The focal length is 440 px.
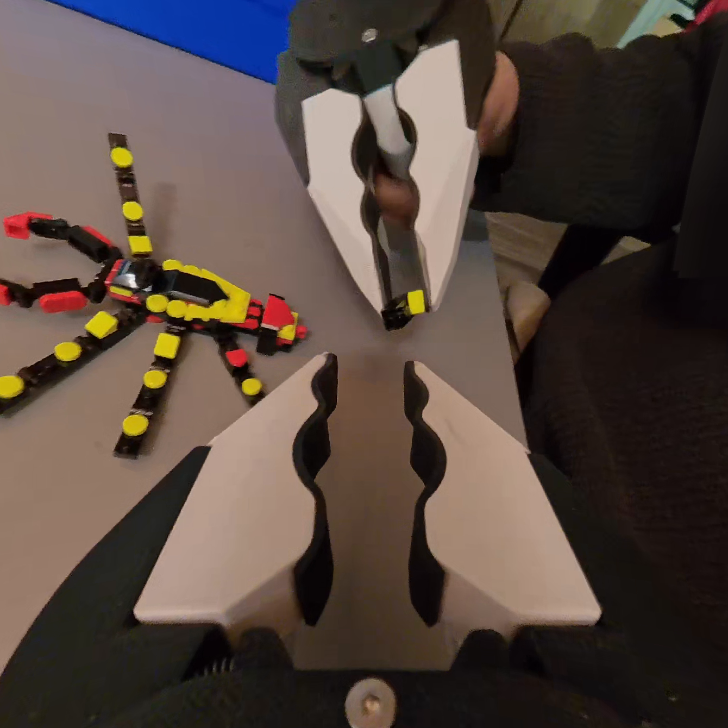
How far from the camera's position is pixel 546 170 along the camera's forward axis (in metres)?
0.306

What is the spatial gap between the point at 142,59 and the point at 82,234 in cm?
22.0

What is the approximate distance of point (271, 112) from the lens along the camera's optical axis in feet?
1.225

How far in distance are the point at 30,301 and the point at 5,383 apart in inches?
1.51

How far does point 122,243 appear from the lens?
9.27 inches

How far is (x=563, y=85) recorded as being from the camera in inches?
11.39

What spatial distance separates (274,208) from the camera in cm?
29.8

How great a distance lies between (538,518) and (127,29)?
0.453 meters

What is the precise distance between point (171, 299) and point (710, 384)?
26.1 cm

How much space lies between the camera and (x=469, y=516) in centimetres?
7.6

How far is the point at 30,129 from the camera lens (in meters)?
0.264

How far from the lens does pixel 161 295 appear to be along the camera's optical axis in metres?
0.198

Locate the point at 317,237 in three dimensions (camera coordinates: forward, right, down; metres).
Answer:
(0.296, -0.030, -0.079)

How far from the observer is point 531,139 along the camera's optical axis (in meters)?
0.295

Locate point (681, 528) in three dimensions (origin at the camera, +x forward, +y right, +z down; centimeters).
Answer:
(19.0, 14.6, 7.7)

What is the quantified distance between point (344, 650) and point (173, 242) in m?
0.218

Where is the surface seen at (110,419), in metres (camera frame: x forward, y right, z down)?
(0.177, -0.101, 0.024)
